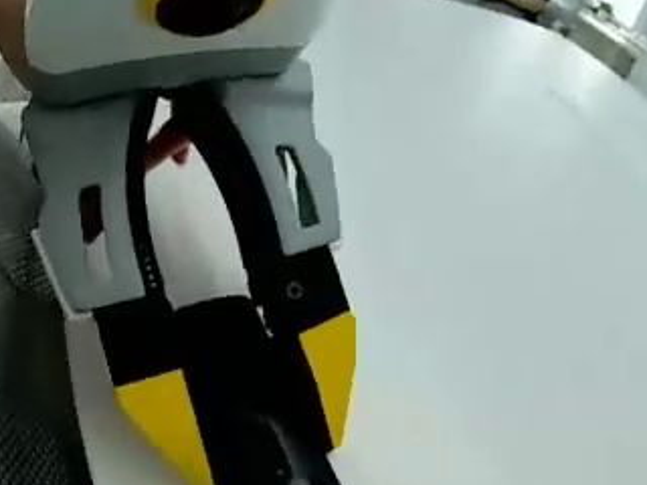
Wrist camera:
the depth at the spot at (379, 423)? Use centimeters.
15.5
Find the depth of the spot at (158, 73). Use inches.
4.0
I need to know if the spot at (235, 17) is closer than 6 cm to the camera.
No.
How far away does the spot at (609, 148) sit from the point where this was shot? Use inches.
16.7
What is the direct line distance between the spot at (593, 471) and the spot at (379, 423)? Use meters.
0.113
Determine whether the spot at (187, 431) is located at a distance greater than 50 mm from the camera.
Yes.
